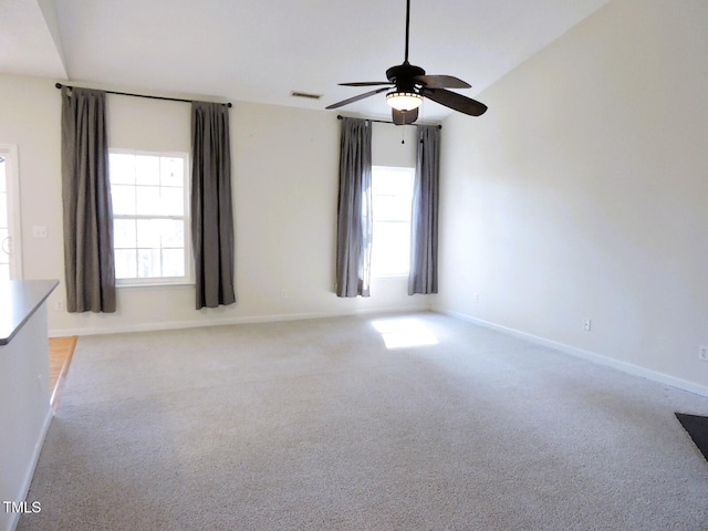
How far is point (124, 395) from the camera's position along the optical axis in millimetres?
3064

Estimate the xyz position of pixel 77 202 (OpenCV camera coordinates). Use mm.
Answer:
(-2979, -675, 4484)

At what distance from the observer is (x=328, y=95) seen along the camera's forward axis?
16.9 feet

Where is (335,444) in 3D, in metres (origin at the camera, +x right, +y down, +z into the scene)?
(-0.11, 1.04, 2.41)

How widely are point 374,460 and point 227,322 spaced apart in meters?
3.56

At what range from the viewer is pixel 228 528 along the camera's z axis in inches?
67.9

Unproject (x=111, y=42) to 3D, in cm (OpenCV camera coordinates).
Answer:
(-225, -206, 384)

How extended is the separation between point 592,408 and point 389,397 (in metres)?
1.43

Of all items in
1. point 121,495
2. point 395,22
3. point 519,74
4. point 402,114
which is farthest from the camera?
point 519,74

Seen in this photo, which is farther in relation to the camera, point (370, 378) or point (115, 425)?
point (370, 378)

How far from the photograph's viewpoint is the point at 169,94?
4863 millimetres

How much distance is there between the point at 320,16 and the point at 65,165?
3.11m

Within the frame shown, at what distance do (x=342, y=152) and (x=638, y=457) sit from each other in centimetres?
459

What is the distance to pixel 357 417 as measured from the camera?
275 cm

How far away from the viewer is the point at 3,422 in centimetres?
163

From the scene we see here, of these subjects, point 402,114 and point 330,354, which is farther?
point 330,354

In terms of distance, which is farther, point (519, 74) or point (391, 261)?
point (391, 261)

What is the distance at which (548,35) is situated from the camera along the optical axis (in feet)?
13.8

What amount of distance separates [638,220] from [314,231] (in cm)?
367

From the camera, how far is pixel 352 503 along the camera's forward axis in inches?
74.4

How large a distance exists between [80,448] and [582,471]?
2.72 m

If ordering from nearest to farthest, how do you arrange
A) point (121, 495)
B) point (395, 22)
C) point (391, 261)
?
point (121, 495)
point (395, 22)
point (391, 261)

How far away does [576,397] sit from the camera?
314cm
